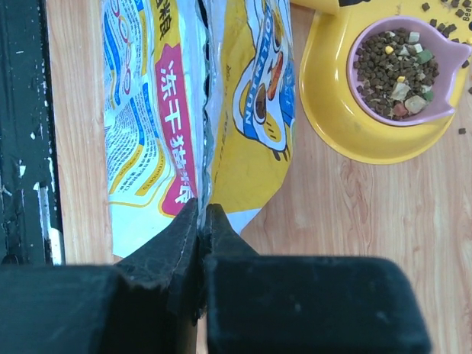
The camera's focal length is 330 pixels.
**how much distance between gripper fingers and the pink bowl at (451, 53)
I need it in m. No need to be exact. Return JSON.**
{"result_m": 0.39}

